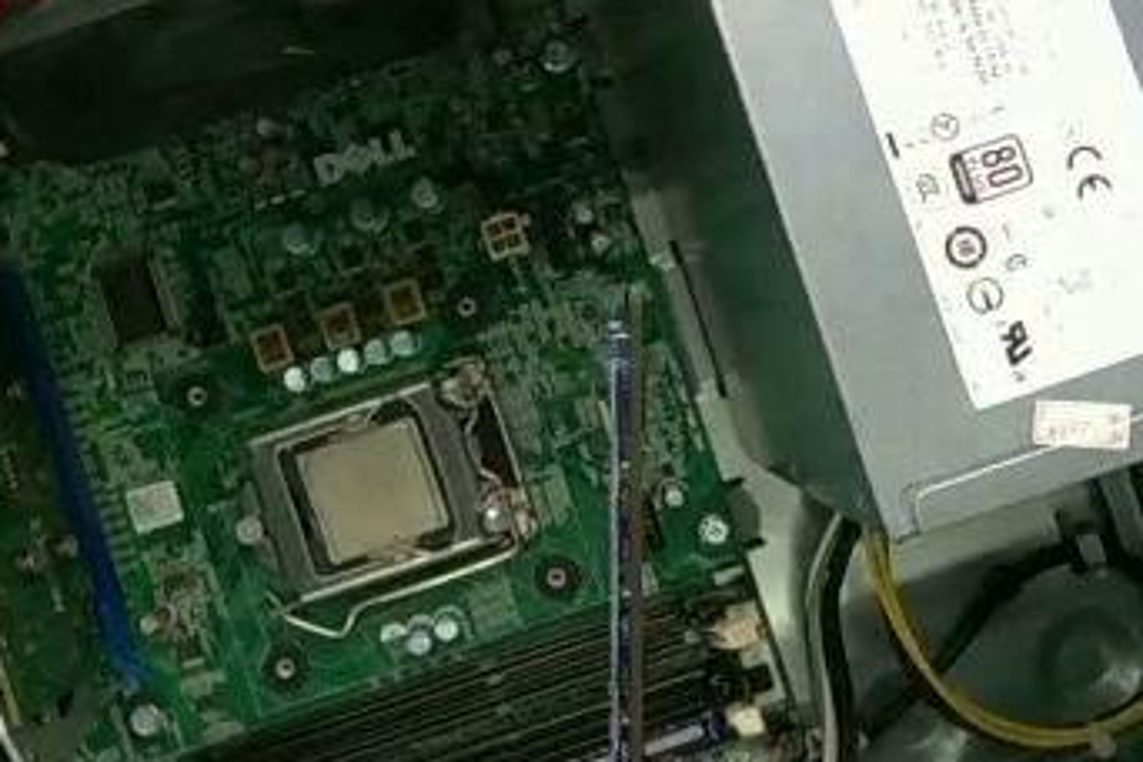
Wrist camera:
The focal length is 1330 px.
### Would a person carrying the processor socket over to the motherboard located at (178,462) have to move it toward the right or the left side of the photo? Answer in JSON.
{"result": "left"}

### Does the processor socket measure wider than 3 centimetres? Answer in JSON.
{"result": true}

